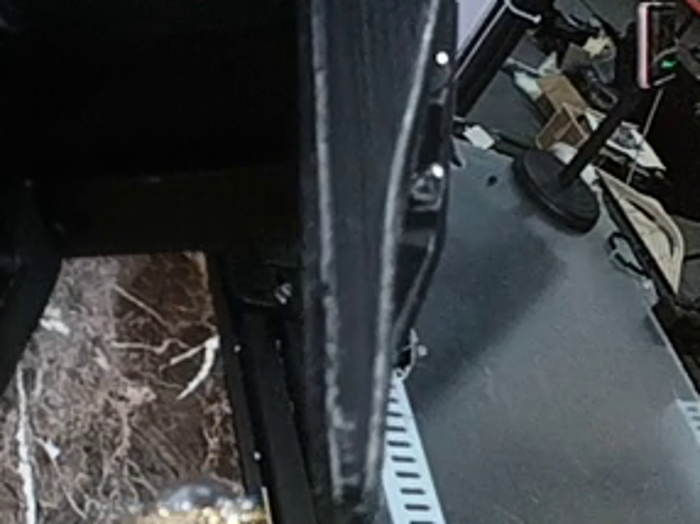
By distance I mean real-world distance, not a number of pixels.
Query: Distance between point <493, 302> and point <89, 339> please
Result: 35.4 cm
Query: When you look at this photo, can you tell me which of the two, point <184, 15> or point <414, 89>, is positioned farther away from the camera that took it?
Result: Point <184, 15>
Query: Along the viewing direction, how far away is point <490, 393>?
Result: 58.9 cm
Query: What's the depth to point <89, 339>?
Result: 43.2 cm
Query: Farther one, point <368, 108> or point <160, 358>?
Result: Point <160, 358>
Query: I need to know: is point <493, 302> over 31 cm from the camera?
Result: Yes
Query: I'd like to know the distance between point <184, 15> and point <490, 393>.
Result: 50.0 cm
